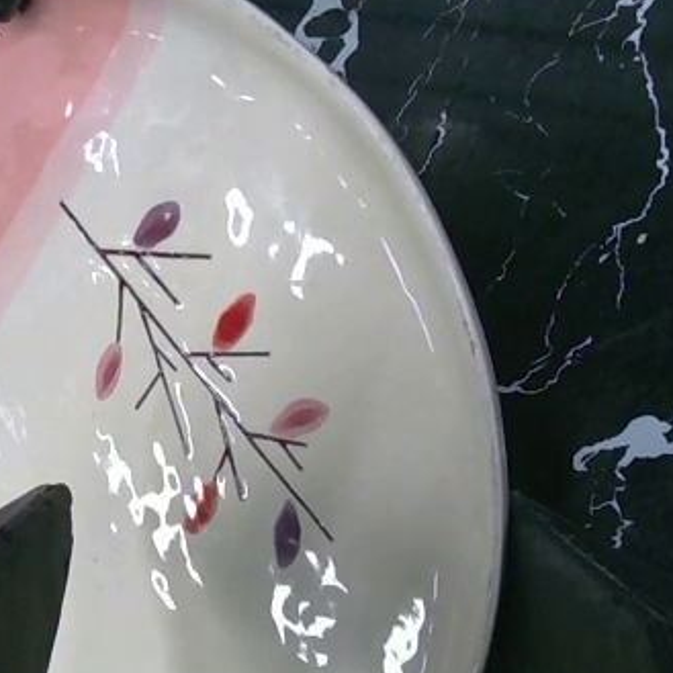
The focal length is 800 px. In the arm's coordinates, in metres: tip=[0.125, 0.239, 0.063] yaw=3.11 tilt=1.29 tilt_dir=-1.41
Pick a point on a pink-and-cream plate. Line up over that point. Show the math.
Pink-and-cream plate: at (119, 256)
Where the gripper would land: (282, 518)
Gap right in the picture ≈ -0.025 m
Gap up in the picture ≈ 0.053 m
Picture right, in the arm's axes = (cos(yaw), sin(yaw)) = (cos(3.11), sin(3.11)) = (-1.000, 0.032)
Picture up, in the arm's axes = (-sin(yaw), cos(yaw)) = (-0.032, -1.000)
Move = gap right × picture right + gap up × picture up = -0.025 × (-1.000, 0.032) + 0.053 × (-0.032, -1.000) = (0.023, -0.054) m
Target = tip + move = (0.125, 0.239) + (0.023, -0.054) = (0.148, 0.185) m
Length of the move = √(0.023² + (-0.054)²) = 0.059 m
Lined up to begin with (within 0.02 m)? 0.059 ≥ 0.02, so no
